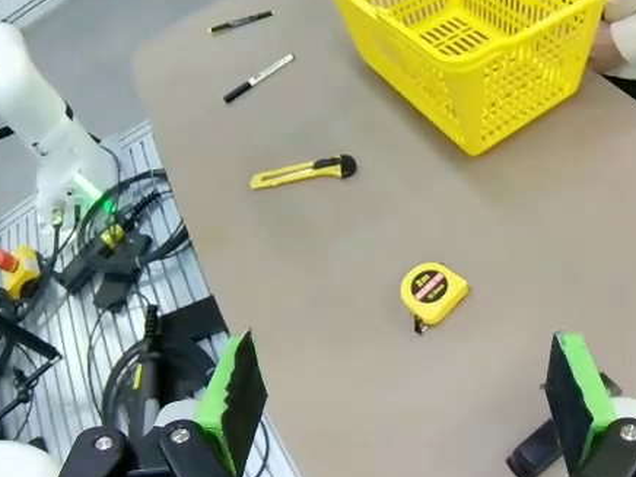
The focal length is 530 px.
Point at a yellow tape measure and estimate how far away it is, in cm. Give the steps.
Location: (433, 292)
Opposite edges: (406, 272), (449, 315)
Size in pixels = sqrt((449 - 406)^2 + (315 - 272)^2) = 61 px
Actual size ≈ 6.4 cm
Distance = focal length * actual size / size in pixels = 530 * 6.4 / 61 = 55.6 cm
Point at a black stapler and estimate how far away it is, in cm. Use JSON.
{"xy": [534, 452], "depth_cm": 41.7}
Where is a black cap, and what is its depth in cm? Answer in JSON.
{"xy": [237, 92], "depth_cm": 82.6}
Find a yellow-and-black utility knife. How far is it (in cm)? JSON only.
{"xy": [301, 171], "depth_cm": 68.5}
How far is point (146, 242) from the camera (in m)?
0.850
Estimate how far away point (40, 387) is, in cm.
71.1
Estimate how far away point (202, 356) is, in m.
0.687
